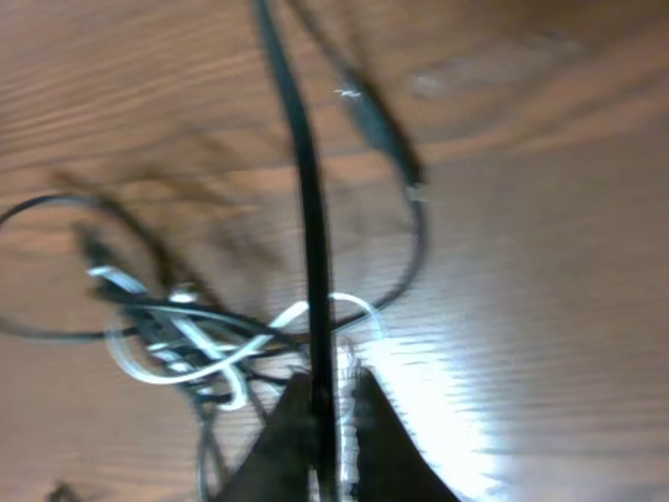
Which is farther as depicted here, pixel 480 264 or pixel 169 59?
pixel 169 59

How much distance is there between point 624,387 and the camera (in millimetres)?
244

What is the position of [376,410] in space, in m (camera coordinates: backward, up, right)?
(-0.079, -0.026, 0.007)

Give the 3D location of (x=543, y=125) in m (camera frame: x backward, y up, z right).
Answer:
(-0.233, 0.061, 0.102)

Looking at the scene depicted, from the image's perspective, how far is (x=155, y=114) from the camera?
0.938 feet

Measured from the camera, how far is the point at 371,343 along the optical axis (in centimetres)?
27.5

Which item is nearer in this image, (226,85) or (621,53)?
(621,53)

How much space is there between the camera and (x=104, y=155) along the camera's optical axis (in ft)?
0.984

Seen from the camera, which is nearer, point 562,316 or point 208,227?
point 562,316

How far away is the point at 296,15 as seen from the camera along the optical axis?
25.4cm

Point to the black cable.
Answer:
(308, 163)

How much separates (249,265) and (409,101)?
0.131 m

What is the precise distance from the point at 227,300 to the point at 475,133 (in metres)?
0.173

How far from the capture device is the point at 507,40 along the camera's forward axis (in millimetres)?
231

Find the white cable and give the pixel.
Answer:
(199,373)

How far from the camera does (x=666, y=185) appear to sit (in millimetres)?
224

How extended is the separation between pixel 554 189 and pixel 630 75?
0.060 metres

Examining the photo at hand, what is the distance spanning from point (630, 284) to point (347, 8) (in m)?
0.199

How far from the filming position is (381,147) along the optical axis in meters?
0.254
